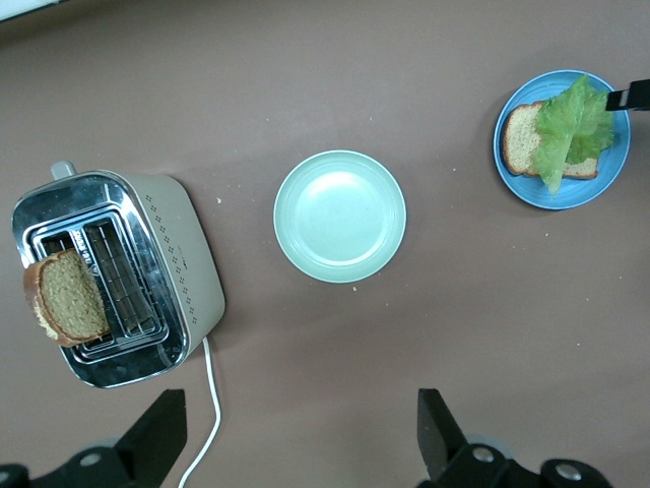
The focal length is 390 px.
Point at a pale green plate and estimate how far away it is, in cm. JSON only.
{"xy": [340, 216], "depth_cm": 60.7}
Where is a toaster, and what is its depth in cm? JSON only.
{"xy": [184, 266], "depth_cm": 49.7}
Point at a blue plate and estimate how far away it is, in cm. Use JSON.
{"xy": [609, 178], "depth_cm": 57.6}
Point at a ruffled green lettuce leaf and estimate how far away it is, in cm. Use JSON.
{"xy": [576, 124], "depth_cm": 54.3}
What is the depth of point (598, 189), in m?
0.58
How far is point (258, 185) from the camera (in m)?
0.61
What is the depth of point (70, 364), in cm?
45.6
